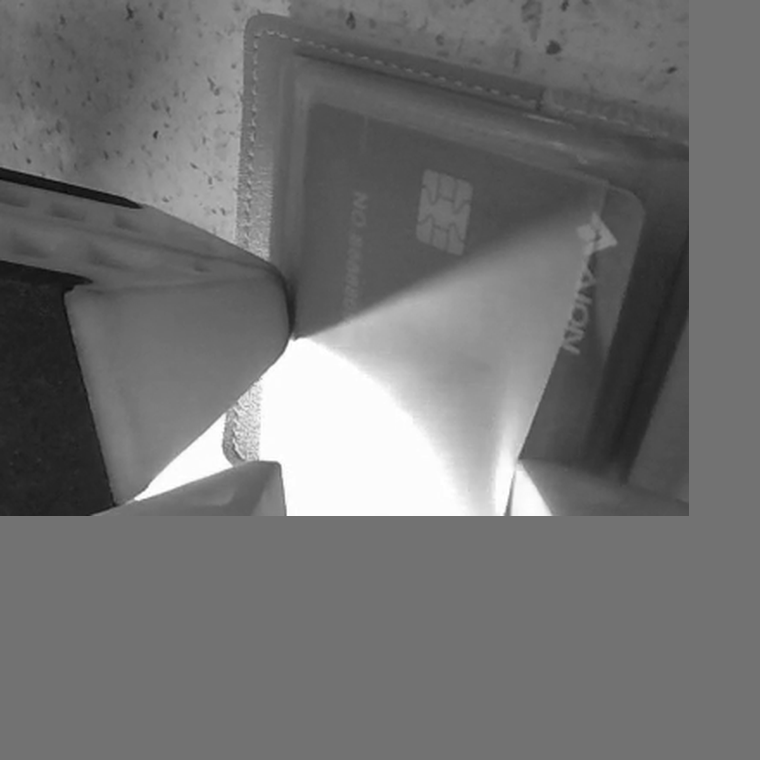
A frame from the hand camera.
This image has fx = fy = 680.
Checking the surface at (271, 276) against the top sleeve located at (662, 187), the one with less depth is the top sleeve located at (662, 187).
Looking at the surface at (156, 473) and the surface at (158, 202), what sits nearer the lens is the surface at (156, 473).
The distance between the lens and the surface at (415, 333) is 4.3 inches.
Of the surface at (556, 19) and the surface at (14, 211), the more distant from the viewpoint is the surface at (14, 211).
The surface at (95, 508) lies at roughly 4.0 inches from the camera.
